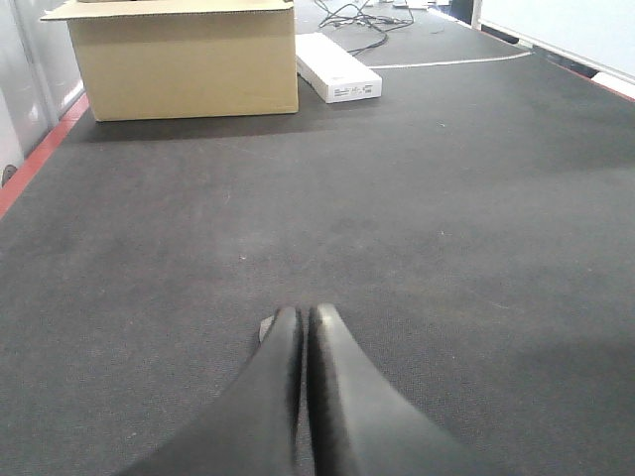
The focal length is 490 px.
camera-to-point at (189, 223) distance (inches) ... 28.5
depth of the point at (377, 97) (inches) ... 46.9
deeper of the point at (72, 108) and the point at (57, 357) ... point at (72, 108)
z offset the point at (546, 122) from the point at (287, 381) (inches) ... 36.6
